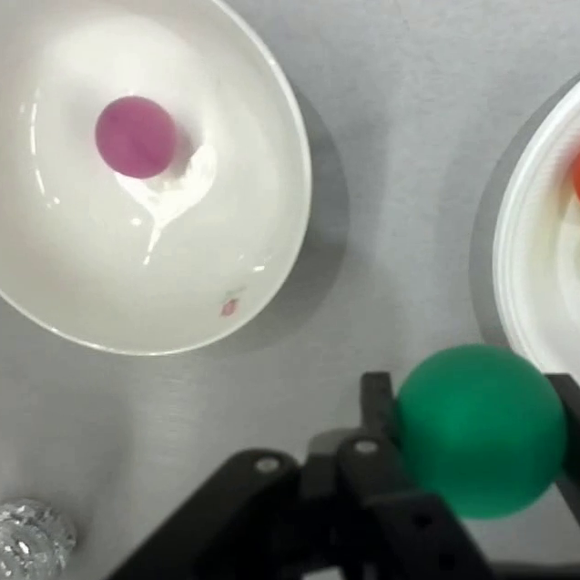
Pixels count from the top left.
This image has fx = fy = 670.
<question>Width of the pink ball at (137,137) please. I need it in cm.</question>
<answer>about 3.9 cm</answer>
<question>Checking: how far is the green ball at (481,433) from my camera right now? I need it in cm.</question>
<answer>about 14.0 cm</answer>
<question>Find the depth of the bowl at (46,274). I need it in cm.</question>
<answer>about 34.0 cm</answer>
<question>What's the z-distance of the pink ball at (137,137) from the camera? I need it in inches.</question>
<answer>about 12.7 in</answer>
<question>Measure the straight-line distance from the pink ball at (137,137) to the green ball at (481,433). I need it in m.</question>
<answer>about 0.250 m</answer>
